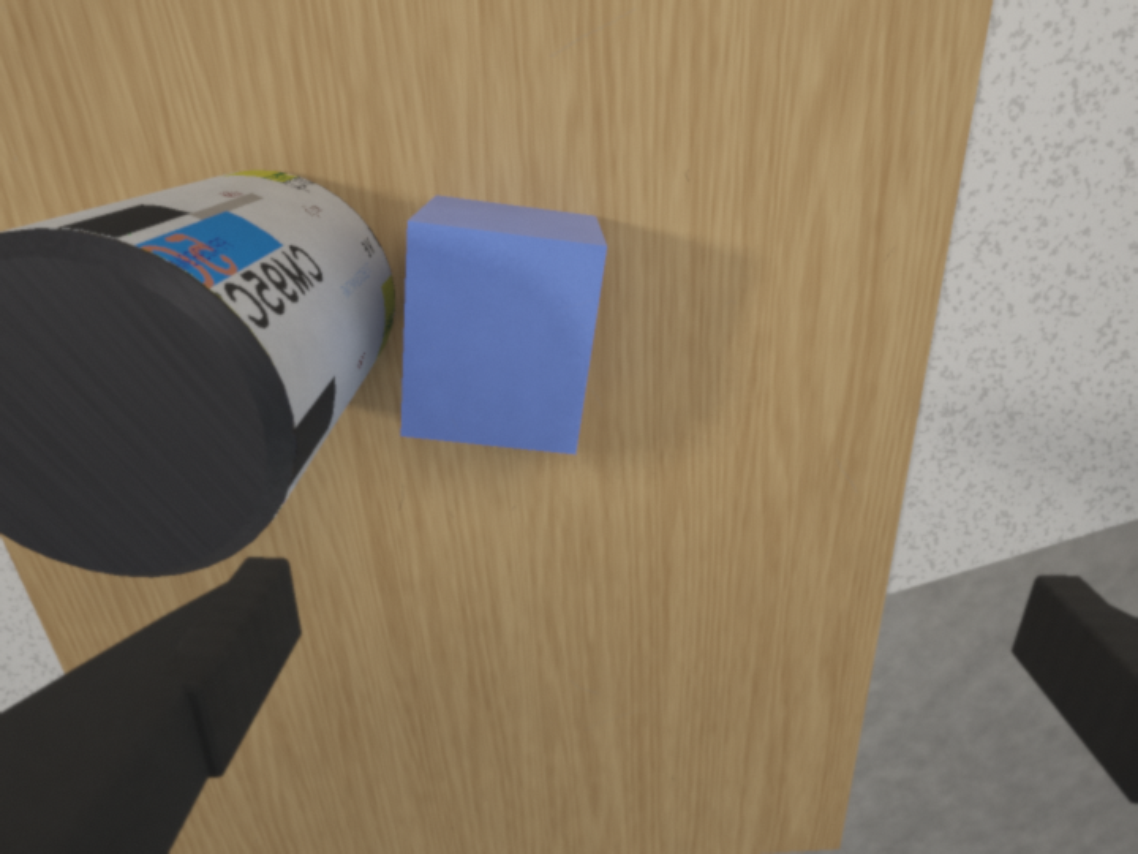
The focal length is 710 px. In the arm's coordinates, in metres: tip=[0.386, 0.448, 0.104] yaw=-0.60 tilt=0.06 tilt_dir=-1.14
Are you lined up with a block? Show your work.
Block: at (498, 323)
Where the gripper would land: (591, 293)
Gap right in the image ~ -0.028 m
Gap up in the image ~ 0.004 m
Image right, in the arm's axes = (cos(yaw), sin(yaw)) = (cos(-0.60), sin(-0.60)) = (0.825, -0.565)
Image up, in the arm's axes = (-sin(yaw), cos(yaw)) = (0.565, 0.825)
Move = gap right * image right + gap up * image up = -0.028 * (0.825, -0.565) + 0.004 * (0.565, 0.825) = (-0.021, 0.019) m
Target = tip + move = (0.386, 0.448) + (-0.021, 0.019) = (0.365, 0.467) m
Length of the move = sqrt((-0.021)**2 + 0.019**2) = 0.028 m
Lined up (within 0.02 m)? 0.028 >= 0.02, so no
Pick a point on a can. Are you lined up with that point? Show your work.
Can: at (179, 366)
Where the gripper would land: (591, 293)
Gap right in the image ~ -0.081 m
Gap up in the image ~ 0.015 m (as if seen from straight overhead; perspective puts the point's pixel below the landing spot)
Image right, in the arm's axes = (cos(yaw), sin(yaw)) = (cos(-0.60), sin(-0.60)) = (0.825, -0.565)
Image up, in the arm's axes = (-sin(yaw), cos(yaw)) = (0.565, 0.825)
Move = gap right * image right + gap up * image up = -0.081 * (0.825, -0.565) + 0.015 * (0.565, 0.825) = (-0.058, 0.058) m
Target = tip + move = (0.386, 0.448) + (-0.058, 0.058) = (0.328, 0.506) m
Length of the move = sqrt((-0.058)**2 + 0.058**2) = 0.082 m
Lined up (within 0.02 m)? 0.082 >= 0.02, so no
